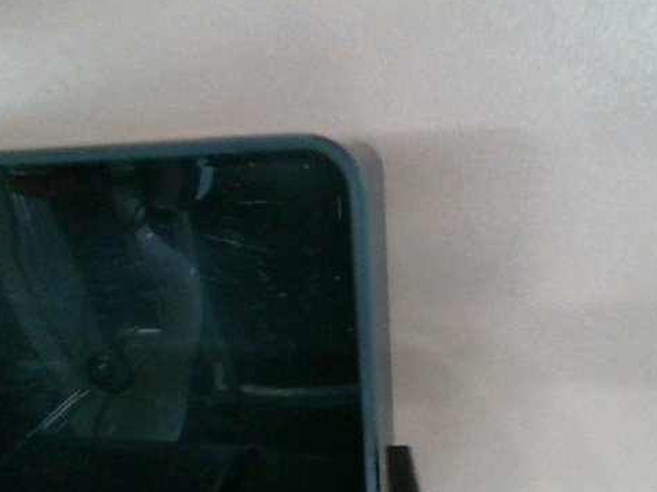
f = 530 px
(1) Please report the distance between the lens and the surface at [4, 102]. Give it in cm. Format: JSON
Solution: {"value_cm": 26.4}
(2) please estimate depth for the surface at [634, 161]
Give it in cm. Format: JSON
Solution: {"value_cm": 20.6}
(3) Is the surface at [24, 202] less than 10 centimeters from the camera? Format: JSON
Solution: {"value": false}
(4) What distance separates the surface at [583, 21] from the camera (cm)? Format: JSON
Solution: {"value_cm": 19.9}
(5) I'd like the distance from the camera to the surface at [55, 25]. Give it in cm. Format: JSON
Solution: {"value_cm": 24.9}
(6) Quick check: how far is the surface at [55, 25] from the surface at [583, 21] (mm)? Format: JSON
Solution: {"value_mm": 223}
